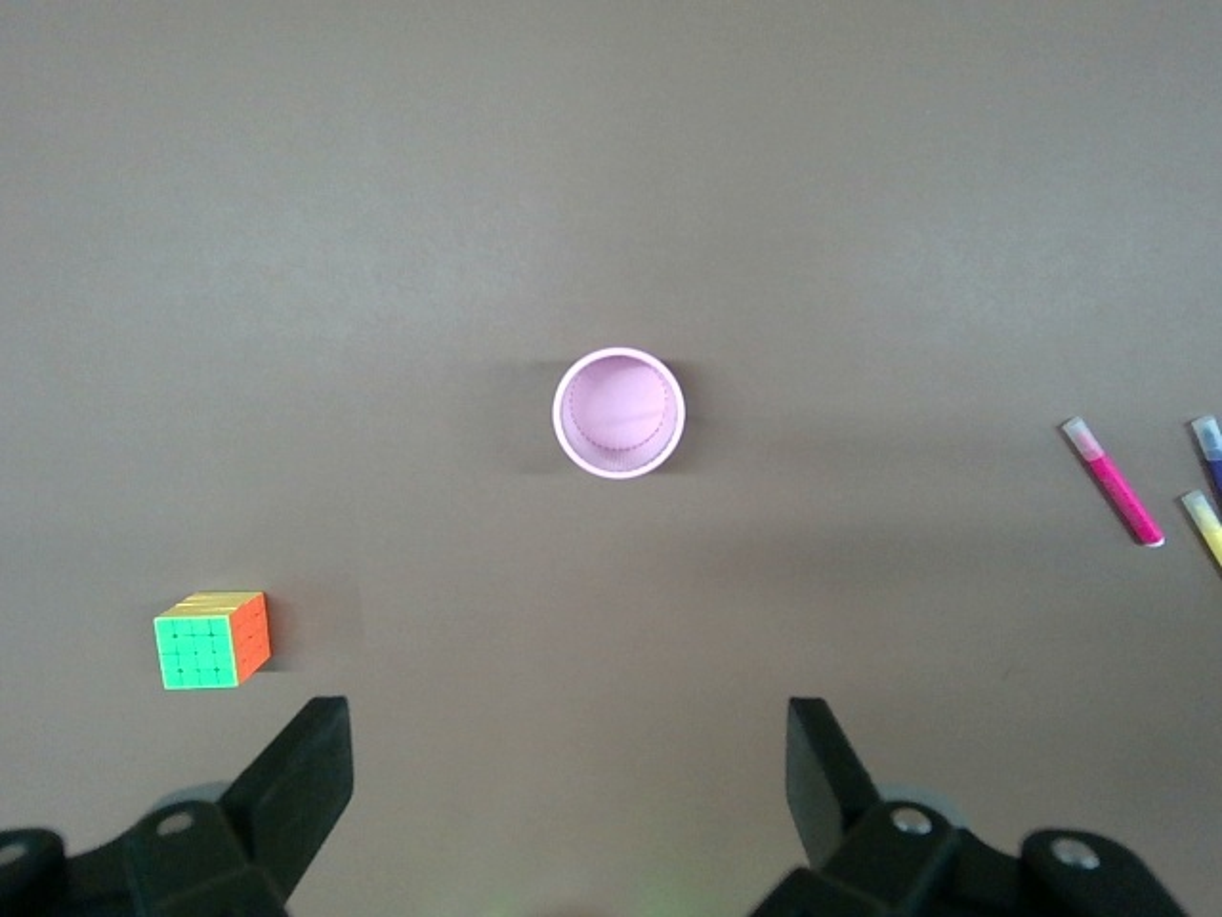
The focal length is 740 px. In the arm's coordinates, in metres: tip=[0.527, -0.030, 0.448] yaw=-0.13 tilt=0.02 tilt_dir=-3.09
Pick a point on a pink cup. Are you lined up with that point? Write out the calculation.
Pink cup: at (617, 411)
Going straight down, the gripper lands at: (615, 491)
Error right in the picture: about 0.003 m
Error up in the picture: about 0.066 m
Picture right, in the arm's axes = (cos(yaw), sin(yaw)) = (cos(-0.13), sin(-0.13)) = (0.992, -0.130)
Picture up, in the arm's axes = (-sin(yaw), cos(yaw)) = (0.130, 0.992)
Move = error right * picture right + error up * picture up = 0.003 * (0.992, -0.130) + 0.066 * (0.130, 0.992) = (0.012, 0.065) m
Goal = tip + move = (0.527, -0.030) + (0.012, 0.065) = (0.539, 0.035) m
Distance to move = sqrt(0.012^2 + 0.065^2) = 0.066 m
Lined up (within 0.02 m)? 0.066 >= 0.02, so no
